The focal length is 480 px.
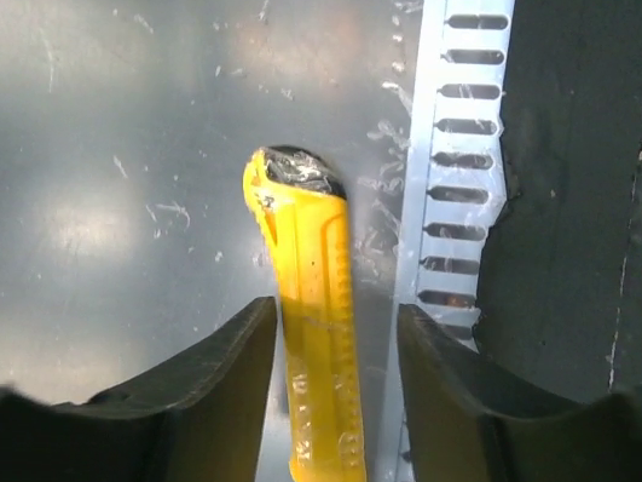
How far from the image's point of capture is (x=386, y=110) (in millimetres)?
155

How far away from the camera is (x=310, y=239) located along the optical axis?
0.147m

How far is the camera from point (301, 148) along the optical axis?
0.155 metres

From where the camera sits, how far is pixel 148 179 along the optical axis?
0.171m

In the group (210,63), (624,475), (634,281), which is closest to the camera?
(624,475)

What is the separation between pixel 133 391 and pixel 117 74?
0.132 meters

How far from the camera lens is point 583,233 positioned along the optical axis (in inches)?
5.61

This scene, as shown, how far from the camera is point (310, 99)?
0.522 ft

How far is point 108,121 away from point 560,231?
0.158 m

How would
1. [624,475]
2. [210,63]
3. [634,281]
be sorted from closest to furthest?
[624,475], [634,281], [210,63]

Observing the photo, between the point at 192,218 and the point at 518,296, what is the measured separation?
4.41 inches

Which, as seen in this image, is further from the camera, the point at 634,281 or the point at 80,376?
the point at 80,376

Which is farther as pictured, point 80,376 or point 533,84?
point 80,376

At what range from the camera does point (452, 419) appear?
65mm

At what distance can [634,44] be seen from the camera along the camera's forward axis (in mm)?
139

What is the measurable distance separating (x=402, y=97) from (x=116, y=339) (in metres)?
0.132

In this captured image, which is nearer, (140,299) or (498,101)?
(498,101)

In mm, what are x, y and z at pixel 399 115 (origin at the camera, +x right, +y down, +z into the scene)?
(26, -40, 154)

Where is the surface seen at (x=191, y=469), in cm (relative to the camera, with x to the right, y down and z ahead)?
(-1.8, 3.2, 6.5)

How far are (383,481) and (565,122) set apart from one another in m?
0.130

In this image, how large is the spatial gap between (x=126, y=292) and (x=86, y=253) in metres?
0.021

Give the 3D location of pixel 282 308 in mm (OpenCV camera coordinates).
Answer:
(-12, 22, 153)

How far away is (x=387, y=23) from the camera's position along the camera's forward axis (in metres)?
0.154
